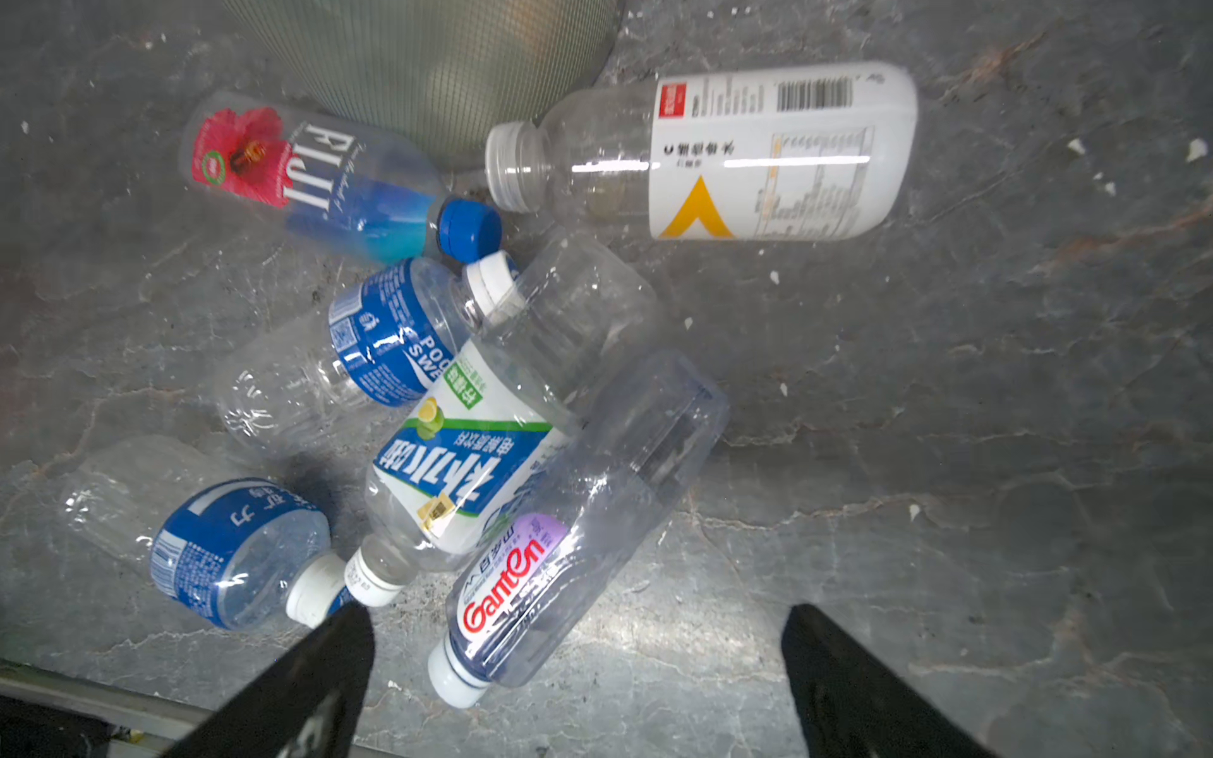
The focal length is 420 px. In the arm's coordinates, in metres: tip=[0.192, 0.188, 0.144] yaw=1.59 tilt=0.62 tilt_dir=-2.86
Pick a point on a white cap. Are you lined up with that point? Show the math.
White cap: at (461, 688)
Going straight down, the gripper lands at: (627, 533)
Offset right in the picture ≈ -0.076 m
Offset up in the picture ≈ -0.068 m
Picture right, in the arm's axes = (cos(yaw), sin(yaw)) = (cos(1.59), sin(1.59)) = (-0.019, 1.000)
Picture up, in the arm's axes = (-sin(yaw), cos(yaw)) = (-1.000, -0.019)
Move = offset right * picture right + offset up * picture up = -0.076 * (-0.019, 1.000) + (-0.068) * (-1.000, -0.019) = (0.069, -0.075) m
Target = tip + move = (0.192, 0.188) + (0.069, -0.075) = (0.261, 0.113) m
Length of the move = sqrt(0.069^2 + (-0.075)^2) = 0.102 m
Lined up (within 0.02 m)? 0.102 >= 0.02, so no
